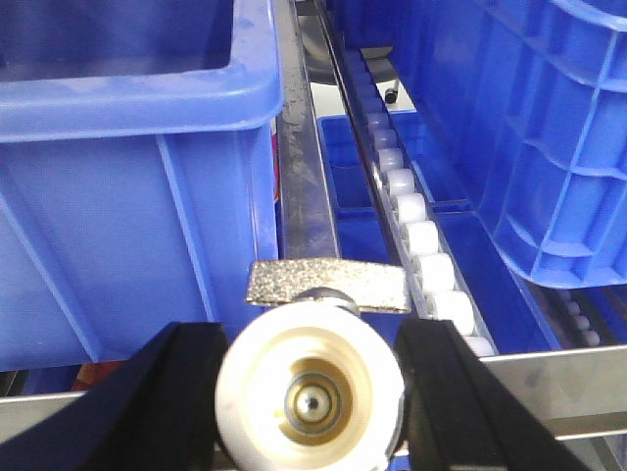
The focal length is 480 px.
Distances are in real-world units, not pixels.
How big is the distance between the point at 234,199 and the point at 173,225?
2.9cm

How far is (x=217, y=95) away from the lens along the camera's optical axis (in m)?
0.156

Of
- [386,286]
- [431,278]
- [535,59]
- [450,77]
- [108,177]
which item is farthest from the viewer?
[450,77]

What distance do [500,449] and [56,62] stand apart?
0.608m

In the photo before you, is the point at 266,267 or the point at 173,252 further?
the point at 173,252

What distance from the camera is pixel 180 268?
223mm

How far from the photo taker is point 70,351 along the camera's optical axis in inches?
10.14

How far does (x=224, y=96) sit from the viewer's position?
0.515ft

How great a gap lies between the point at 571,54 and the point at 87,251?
24.4 centimetres

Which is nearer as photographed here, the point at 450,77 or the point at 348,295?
the point at 348,295

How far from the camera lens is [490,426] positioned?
0.242 ft

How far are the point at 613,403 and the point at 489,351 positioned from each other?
0.285 ft

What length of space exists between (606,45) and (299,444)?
21.7 centimetres

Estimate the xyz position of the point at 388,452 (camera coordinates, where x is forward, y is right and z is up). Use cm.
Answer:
(8.7, 1.5, -4.3)

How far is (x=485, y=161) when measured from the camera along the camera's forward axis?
0.342 meters

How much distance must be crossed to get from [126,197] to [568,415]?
27.8cm

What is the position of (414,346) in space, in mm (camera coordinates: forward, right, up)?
(94, 22, -26)

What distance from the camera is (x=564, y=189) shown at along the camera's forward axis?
26.4 centimetres

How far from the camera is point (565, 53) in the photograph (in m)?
0.240

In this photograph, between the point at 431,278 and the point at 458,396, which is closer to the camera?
the point at 458,396

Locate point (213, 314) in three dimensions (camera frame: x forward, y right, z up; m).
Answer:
(0.242, -0.045, -0.051)

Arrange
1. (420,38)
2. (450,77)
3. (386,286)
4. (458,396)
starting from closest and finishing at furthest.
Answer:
(458,396)
(386,286)
(450,77)
(420,38)

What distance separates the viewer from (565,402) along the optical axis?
0.280 m
